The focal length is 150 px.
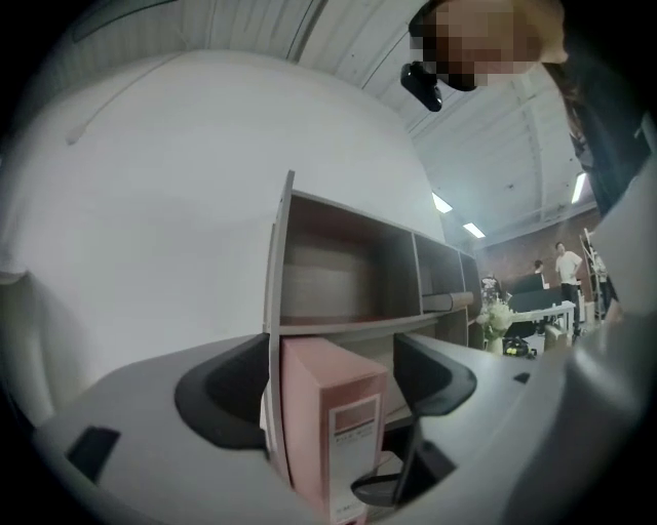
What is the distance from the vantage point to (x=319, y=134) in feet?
1.67

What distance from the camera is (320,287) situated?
364mm

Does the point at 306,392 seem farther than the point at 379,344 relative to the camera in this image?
No

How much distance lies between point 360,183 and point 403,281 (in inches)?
15.24

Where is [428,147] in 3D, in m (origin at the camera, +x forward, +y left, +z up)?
(1.525, -1.252, 1.489)

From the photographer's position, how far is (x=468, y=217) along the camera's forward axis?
9.672ft

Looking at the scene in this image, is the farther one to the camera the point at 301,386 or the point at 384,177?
the point at 384,177

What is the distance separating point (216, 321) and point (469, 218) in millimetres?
4691

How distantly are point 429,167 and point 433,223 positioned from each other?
185.6 centimetres

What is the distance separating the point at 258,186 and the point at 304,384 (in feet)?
1.40

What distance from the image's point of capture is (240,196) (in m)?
0.33

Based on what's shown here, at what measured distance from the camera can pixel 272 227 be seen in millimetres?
351

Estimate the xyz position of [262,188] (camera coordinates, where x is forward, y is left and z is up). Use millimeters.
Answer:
(363, 180, 195)

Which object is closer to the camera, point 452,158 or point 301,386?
point 301,386

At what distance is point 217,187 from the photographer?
311 millimetres

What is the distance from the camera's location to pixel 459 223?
3.21 meters

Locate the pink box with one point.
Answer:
(334, 410)

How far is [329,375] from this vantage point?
0.10 m
